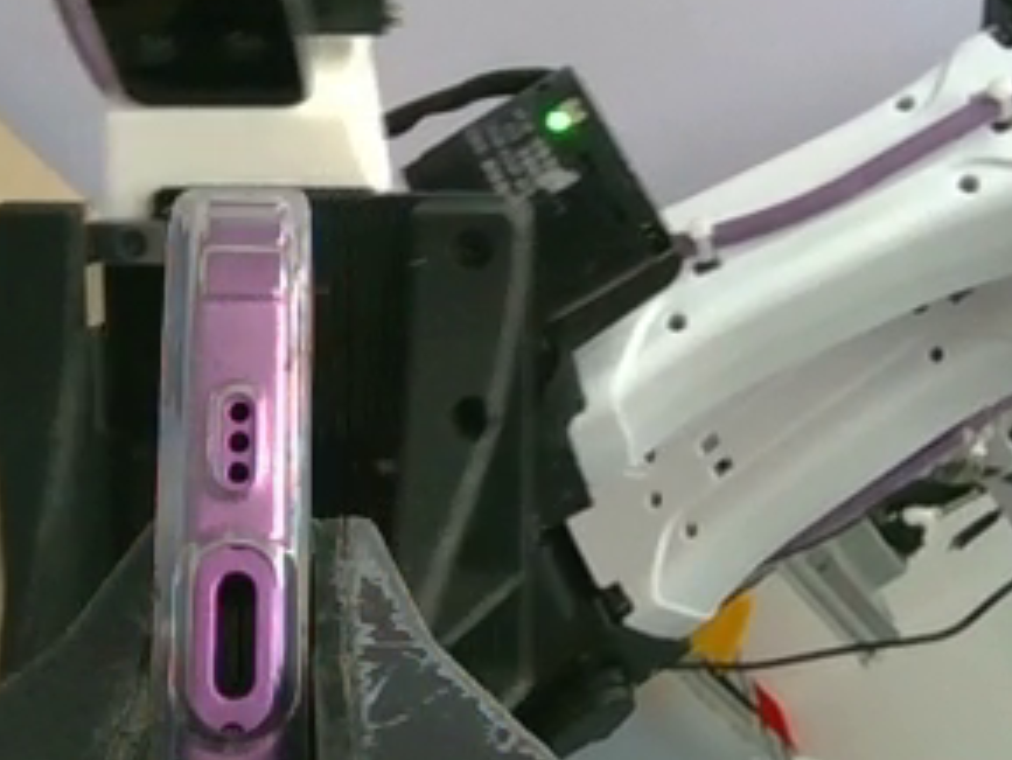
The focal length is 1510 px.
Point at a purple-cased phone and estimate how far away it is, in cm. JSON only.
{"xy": [232, 446], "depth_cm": 10.9}
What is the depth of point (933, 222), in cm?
43.4
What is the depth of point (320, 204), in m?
0.300
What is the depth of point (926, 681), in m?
2.952
